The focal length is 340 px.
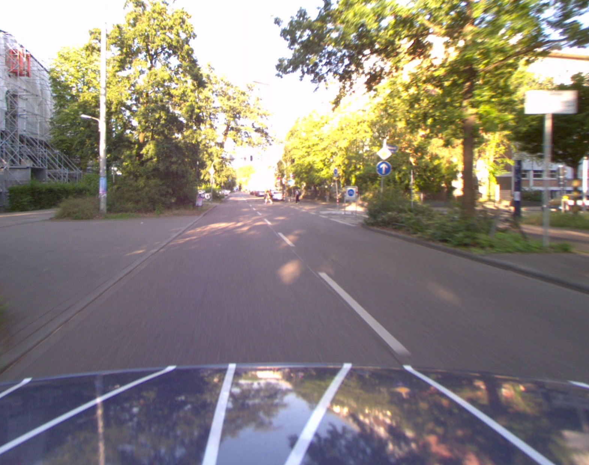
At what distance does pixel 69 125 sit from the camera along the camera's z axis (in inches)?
1342

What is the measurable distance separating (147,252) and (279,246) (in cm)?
363

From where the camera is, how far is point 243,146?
54972 millimetres

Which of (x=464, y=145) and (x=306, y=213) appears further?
(x=306, y=213)

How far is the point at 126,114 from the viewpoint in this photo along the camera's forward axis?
692 inches

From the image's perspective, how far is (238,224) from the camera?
16178mm

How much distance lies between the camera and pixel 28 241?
9.23 metres

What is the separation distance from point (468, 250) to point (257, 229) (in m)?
7.47

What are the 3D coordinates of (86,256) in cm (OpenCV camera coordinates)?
(-512, 62, 774)

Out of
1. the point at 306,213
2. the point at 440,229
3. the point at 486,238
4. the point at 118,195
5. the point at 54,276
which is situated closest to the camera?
the point at 54,276

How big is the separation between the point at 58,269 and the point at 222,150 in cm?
4506

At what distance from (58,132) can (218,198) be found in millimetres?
20780

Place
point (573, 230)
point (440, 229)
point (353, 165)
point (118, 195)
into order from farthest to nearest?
point (353, 165)
point (118, 195)
point (573, 230)
point (440, 229)

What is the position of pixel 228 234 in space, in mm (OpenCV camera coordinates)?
(-2577, 91, 12927)

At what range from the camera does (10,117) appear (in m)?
28.3

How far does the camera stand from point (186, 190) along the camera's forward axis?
21.6 metres

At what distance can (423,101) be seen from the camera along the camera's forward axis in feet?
42.1

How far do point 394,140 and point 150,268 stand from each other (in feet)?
92.0

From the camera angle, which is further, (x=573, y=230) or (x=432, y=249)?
(x=573, y=230)

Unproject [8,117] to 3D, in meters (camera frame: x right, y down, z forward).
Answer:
(-30.09, -11.87, 30.11)

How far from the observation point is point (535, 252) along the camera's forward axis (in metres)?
8.30

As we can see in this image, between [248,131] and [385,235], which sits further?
[248,131]

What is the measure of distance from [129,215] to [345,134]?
74.8 feet
